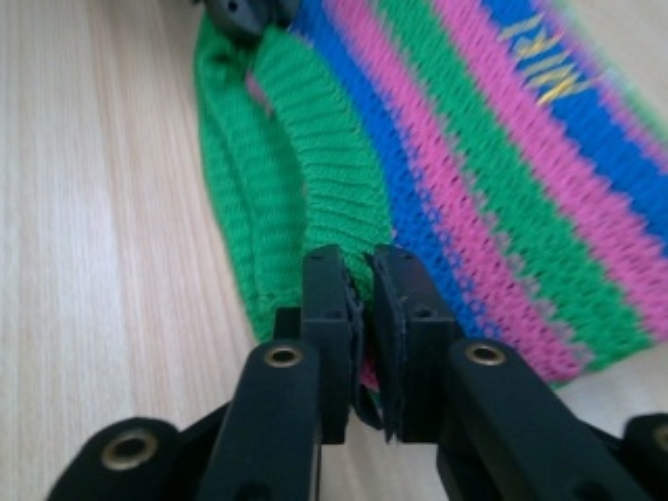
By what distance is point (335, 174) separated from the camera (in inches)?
5.01

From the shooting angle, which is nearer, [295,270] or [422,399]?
[422,399]

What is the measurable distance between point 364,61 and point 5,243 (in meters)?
0.127

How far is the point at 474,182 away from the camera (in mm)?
115

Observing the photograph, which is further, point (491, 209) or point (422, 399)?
point (491, 209)

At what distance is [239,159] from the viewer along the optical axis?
13.7 centimetres

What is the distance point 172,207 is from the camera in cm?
14.0

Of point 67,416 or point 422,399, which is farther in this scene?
point 67,416

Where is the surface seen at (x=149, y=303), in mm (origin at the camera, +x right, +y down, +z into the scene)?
(-52, 15, 126)

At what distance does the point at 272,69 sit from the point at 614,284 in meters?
0.122

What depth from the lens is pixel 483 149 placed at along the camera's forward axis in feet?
0.387

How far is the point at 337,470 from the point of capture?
11.2cm

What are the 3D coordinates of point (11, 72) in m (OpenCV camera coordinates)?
(-0.118, -0.065, 0.161)

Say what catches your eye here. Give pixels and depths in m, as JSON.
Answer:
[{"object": "green ribbing", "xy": [324, 197], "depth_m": 0.122}]

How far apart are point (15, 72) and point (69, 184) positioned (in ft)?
0.190

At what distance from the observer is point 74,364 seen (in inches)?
4.64

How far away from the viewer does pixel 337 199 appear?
122mm

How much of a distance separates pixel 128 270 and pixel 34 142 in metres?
0.060
